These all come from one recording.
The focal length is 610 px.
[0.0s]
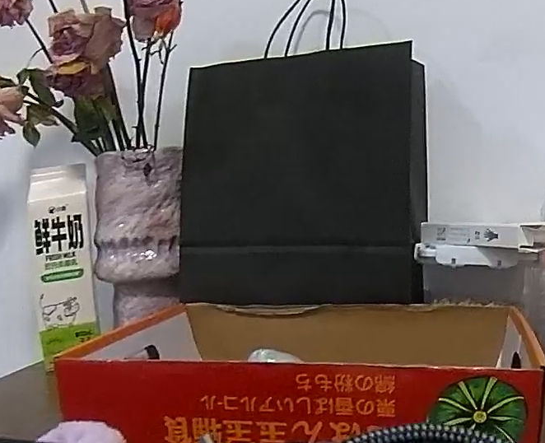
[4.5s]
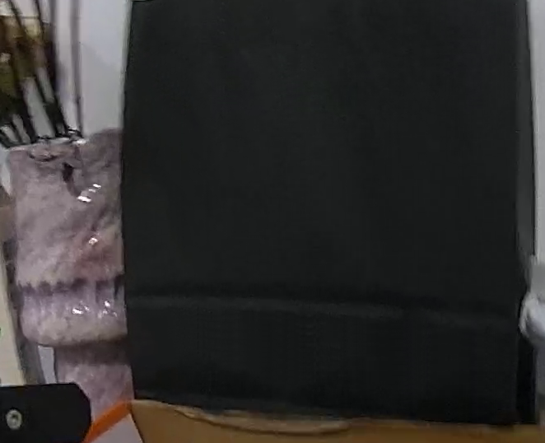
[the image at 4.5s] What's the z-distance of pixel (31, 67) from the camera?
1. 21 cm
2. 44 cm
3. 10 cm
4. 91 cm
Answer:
2. 44 cm
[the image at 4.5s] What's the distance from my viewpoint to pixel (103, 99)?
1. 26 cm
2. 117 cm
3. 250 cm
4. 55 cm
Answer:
4. 55 cm
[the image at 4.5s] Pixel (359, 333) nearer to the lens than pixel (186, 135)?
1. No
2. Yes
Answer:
2. Yes
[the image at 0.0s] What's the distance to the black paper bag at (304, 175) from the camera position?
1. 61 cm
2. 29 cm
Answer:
1. 61 cm
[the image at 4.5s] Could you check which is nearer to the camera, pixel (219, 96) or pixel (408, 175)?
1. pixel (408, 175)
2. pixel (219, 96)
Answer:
1. pixel (408, 175)
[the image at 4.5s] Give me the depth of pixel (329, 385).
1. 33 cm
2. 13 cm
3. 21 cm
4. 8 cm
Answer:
1. 33 cm
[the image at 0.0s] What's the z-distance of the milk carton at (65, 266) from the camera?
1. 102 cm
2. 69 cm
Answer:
2. 69 cm
